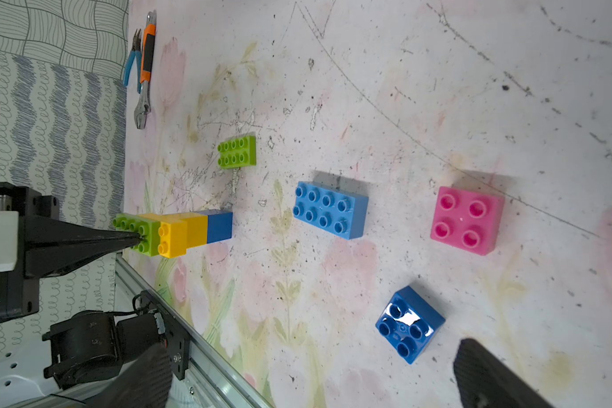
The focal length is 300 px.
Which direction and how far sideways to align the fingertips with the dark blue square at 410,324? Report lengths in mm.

It comes to 66 mm right.

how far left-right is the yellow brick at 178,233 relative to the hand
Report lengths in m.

0.137 m left, approximately.

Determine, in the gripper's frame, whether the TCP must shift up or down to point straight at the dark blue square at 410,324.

Move down.

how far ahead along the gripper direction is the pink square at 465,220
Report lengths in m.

Still 0.086 m.

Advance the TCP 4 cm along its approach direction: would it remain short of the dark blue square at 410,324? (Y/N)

Y.

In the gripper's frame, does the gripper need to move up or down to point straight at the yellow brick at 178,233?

The gripper should go down.

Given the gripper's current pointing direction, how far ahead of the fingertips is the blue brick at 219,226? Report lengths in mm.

240 mm or so.

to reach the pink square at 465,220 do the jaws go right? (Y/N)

Y.

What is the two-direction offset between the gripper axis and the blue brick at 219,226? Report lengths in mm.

Move the gripper 111 mm left and 109 mm down.

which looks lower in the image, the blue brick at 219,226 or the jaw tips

In the image, the jaw tips appear lower than the blue brick at 219,226.

